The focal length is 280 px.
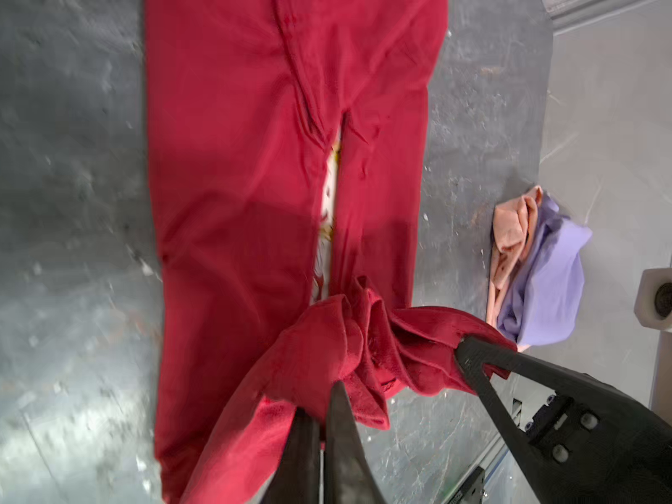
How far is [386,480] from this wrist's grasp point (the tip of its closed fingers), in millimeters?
279

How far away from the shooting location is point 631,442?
0.140m

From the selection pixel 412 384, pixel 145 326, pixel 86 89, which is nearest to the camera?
pixel 86 89

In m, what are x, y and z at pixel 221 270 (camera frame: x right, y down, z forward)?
(-0.063, 0.009, 0.150)

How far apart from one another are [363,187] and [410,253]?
8.6 cm

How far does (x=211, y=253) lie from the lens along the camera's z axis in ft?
0.482

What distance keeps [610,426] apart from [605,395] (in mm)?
13

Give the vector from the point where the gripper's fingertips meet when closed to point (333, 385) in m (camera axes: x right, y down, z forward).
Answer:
(0.004, -0.008, -0.006)

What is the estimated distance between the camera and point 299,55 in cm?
16.2

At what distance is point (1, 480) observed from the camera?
11.0 centimetres

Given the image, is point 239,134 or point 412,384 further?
point 412,384

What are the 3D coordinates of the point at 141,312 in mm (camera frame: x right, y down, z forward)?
(-95, 27, 134)

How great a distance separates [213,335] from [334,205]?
11.3 centimetres

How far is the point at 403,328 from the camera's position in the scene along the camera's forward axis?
192 millimetres

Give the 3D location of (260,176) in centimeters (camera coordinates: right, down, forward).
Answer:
(-4.4, -4.1, 16.0)

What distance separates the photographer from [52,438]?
0.388 ft

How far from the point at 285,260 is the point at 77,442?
0.407 feet

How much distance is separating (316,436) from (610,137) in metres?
0.709

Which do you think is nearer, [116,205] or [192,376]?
[116,205]

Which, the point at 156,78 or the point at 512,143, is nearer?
the point at 156,78

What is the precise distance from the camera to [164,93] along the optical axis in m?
0.125

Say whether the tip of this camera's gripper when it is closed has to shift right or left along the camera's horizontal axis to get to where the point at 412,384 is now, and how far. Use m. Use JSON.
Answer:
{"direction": "right", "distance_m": 0.051}

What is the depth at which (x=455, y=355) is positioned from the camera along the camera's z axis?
182 millimetres

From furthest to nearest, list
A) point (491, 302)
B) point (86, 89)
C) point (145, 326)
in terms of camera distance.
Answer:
point (491, 302)
point (145, 326)
point (86, 89)

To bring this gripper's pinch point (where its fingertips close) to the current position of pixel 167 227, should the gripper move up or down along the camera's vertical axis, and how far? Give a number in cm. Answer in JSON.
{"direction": "up", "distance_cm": 5.9}

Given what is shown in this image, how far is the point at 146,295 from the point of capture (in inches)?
5.29

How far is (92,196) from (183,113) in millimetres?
53
